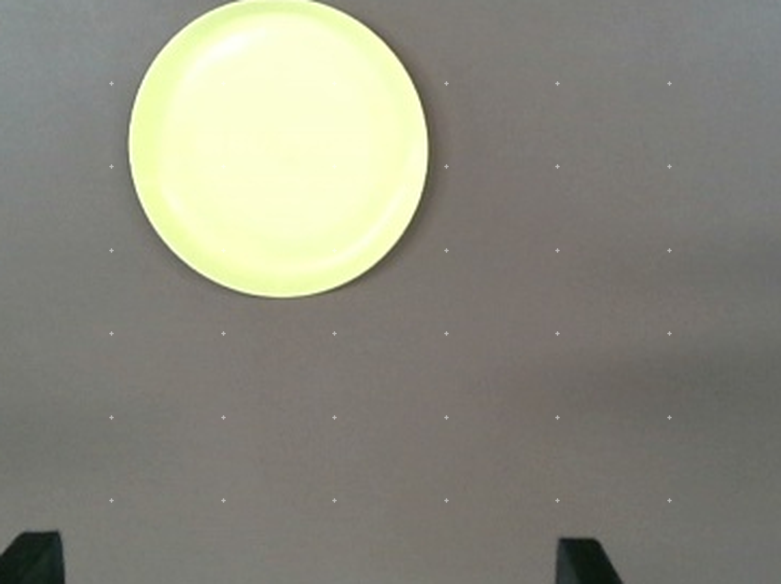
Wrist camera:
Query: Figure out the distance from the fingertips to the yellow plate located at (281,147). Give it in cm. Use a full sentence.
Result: The yellow plate located at (281,147) is located 38.8 cm from the end effector's fingertips.
